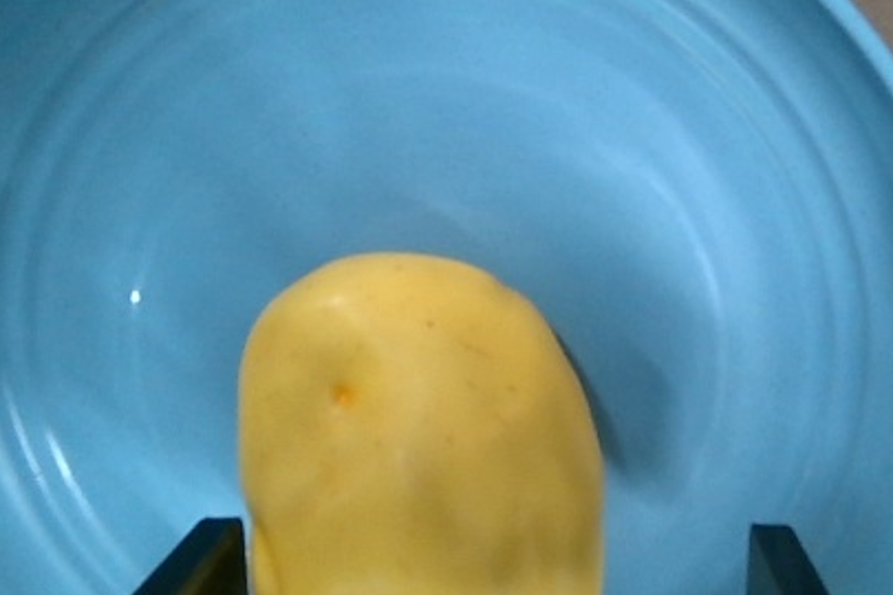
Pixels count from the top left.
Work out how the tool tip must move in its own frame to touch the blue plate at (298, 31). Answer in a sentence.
Along the gripper's own axes, the blue plate at (298, 31) is offset from the fingertips by 3.4 cm left, 9.6 cm up and 0.6 cm back.

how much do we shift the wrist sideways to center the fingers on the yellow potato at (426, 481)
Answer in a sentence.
The lateral move that lines the hand up with the yellow potato at (426, 481) is 0.9 cm left.

